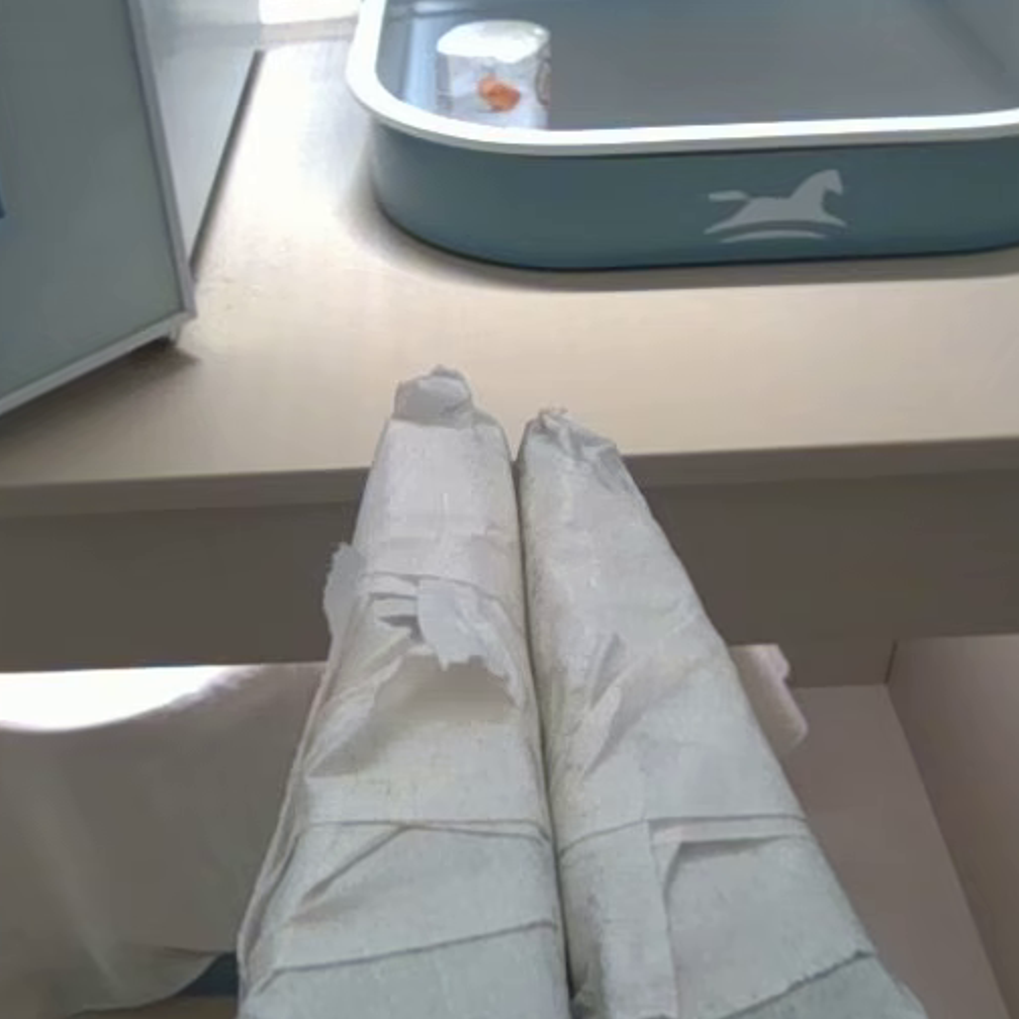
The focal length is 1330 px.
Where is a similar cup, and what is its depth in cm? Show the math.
Pixel: (494, 69)
Endpoints: (439, 73), (546, 73)
Size in the image = 546 - 439 = 107 px
True size: about 4.7 cm
Depth = focal length * true size / size in the image = 1330 * 4.7 / 107 = 58.4 cm
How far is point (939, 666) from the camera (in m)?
0.911
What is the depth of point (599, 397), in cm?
48.1
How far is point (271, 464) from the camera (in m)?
0.465
